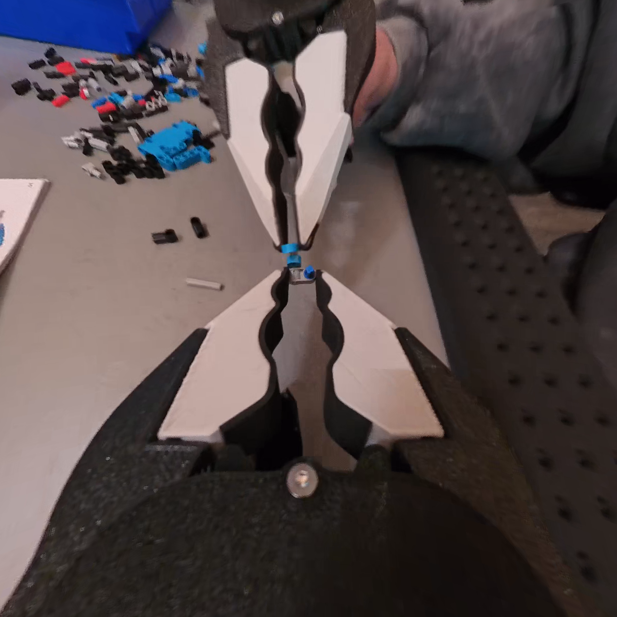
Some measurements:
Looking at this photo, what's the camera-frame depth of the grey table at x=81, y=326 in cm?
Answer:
17.0 centimetres.
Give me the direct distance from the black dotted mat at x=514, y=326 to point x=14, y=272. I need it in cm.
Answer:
33.4 centimetres.
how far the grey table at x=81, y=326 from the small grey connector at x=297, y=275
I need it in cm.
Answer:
13.8 centimetres.
